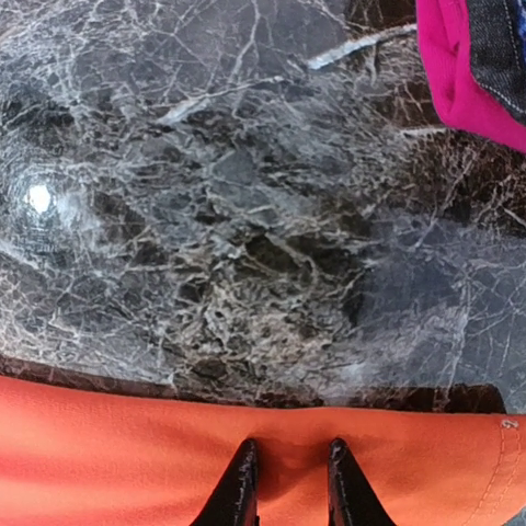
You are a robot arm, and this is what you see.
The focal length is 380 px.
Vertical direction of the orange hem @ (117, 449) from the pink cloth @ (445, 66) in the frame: down
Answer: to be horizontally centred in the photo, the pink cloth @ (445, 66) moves left.
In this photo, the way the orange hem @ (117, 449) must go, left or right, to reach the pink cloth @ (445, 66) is right.
